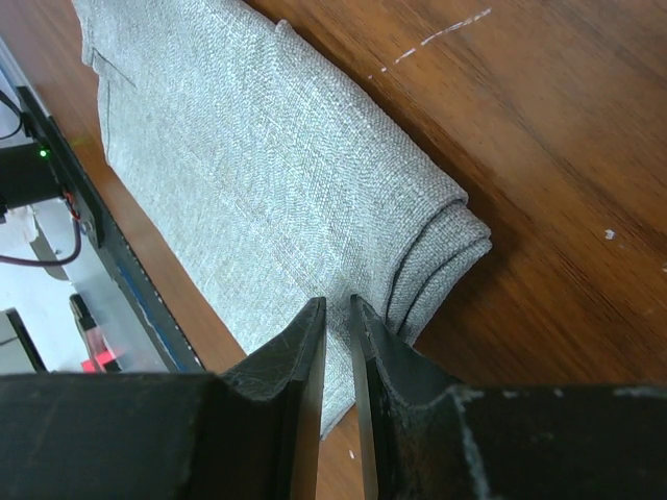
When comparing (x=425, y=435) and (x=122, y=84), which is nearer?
(x=425, y=435)

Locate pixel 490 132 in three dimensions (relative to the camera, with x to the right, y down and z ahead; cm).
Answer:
(3.4, -2.9, 9.4)

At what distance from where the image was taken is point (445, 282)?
110mm

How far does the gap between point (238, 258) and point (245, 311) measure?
0.030 metres

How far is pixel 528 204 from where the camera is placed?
0.309ft

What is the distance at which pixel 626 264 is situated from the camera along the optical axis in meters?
0.084

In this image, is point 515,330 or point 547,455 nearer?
point 547,455

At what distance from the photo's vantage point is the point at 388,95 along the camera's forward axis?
0.365 feet

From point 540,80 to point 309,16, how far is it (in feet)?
0.237

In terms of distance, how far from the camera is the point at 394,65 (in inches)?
4.18

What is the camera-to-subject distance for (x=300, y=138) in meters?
0.131

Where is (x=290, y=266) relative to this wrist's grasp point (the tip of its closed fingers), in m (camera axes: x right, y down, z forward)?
(-0.020, -0.014, 0.020)

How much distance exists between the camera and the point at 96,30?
216 millimetres

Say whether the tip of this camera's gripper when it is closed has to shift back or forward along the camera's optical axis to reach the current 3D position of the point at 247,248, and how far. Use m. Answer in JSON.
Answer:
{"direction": "forward", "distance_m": 0.042}

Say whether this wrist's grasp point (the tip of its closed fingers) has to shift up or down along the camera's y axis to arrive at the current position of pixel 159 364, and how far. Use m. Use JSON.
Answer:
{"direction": "down", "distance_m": 0.110}

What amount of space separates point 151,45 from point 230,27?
0.230 ft

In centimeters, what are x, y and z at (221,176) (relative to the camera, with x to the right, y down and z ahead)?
(-5.4, -3.6, 18.2)

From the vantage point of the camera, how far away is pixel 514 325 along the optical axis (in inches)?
4.32

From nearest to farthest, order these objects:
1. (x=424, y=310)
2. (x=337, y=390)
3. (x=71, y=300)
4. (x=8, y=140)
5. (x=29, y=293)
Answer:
(x=424, y=310) → (x=337, y=390) → (x=8, y=140) → (x=71, y=300) → (x=29, y=293)

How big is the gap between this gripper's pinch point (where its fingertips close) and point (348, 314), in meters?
0.006

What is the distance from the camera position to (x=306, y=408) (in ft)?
0.262

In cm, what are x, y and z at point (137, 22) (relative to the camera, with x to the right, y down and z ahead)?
(-9.2, -10.5, 18.2)

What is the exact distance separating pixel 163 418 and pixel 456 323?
105mm

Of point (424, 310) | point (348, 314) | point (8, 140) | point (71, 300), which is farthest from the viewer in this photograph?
point (71, 300)

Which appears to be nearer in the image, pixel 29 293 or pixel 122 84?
pixel 122 84

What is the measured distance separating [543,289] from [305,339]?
0.195 feet

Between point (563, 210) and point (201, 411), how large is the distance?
0.085 m
